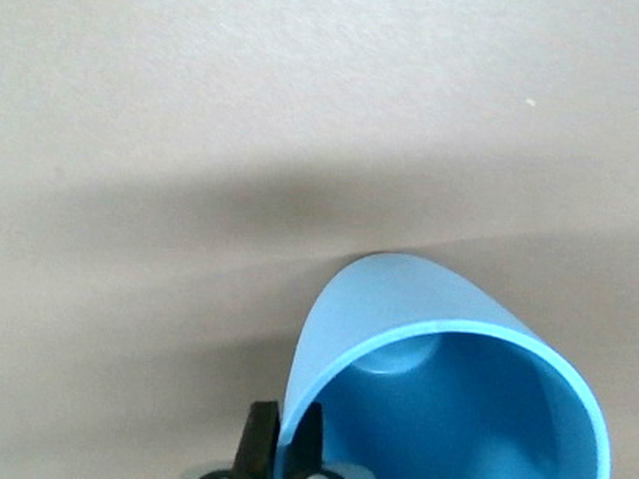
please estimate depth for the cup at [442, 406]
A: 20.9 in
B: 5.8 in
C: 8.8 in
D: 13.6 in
C
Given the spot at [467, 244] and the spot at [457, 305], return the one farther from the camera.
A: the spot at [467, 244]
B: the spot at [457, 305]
A
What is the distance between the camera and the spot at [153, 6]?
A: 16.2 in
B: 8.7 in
B
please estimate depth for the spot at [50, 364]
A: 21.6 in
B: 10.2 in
B
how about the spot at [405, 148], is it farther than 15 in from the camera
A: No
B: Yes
A
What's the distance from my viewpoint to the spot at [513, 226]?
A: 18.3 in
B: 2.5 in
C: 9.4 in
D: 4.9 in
C
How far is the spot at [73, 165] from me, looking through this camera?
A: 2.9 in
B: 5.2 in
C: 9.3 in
C
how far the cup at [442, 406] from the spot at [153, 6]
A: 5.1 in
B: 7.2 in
B
